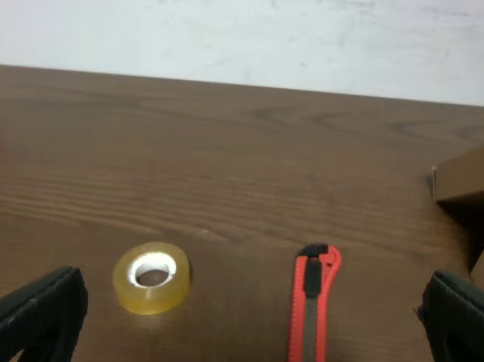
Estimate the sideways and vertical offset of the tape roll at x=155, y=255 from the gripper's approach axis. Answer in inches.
Shift 3 inches to the left and 5 inches down.

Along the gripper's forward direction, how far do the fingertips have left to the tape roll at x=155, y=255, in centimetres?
The tape roll at x=155, y=255: 16 centimetres.

